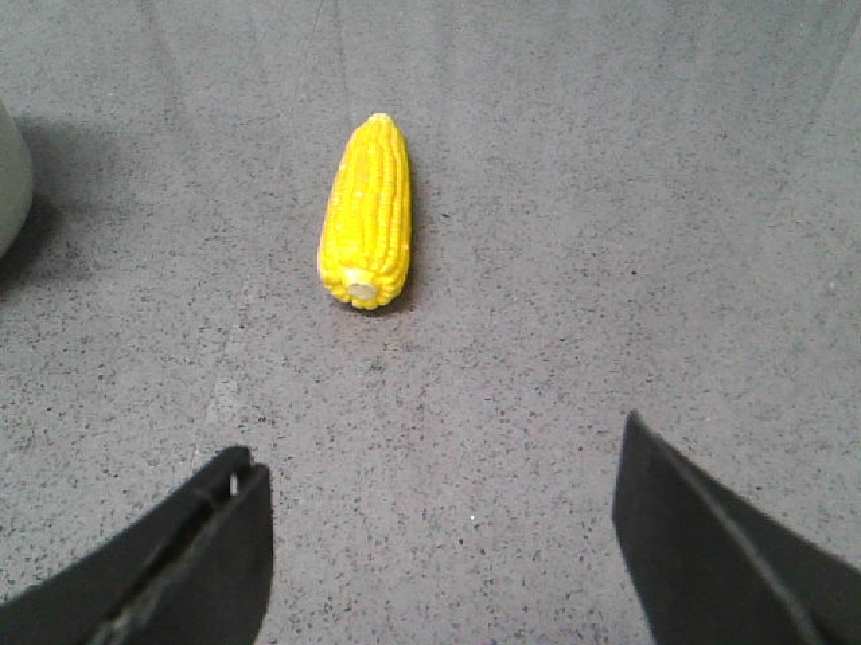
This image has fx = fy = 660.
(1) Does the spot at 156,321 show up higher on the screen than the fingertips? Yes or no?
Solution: Yes.
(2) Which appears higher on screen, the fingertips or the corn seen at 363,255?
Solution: In the frame, the corn seen at 363,255 appears higher than the fingertips.
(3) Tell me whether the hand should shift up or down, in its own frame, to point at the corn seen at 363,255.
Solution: Move the gripper down.
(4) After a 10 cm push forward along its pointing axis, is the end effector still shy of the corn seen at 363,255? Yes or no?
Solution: Yes.
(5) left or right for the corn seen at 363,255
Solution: Left, as far as I can tell.
